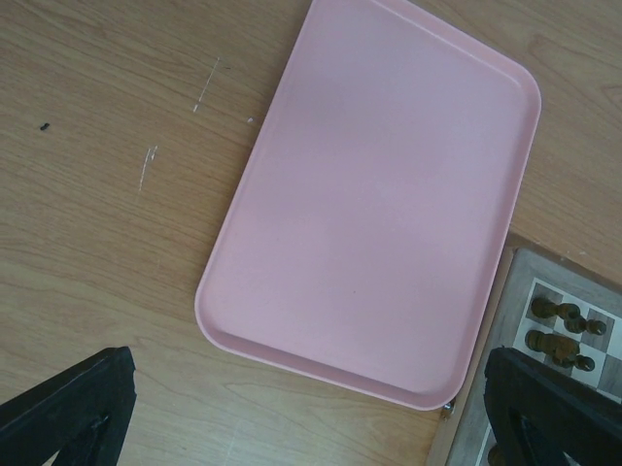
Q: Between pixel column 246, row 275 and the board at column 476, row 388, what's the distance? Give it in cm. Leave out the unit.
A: 19.8
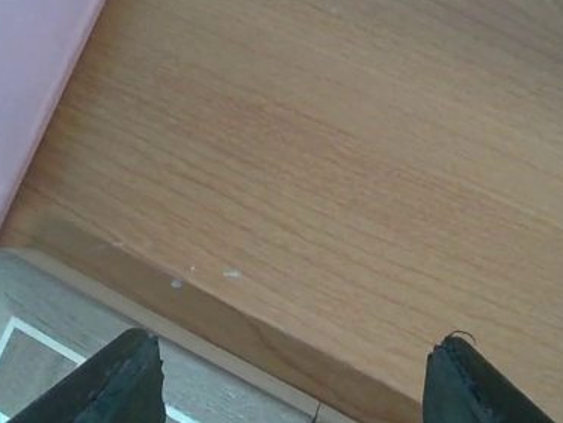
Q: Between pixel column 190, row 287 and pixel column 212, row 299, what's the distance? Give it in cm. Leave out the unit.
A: 1.0
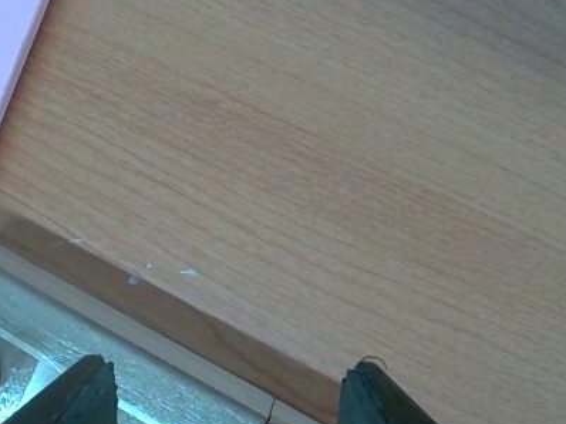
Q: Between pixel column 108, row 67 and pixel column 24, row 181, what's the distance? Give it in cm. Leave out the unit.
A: 6.2
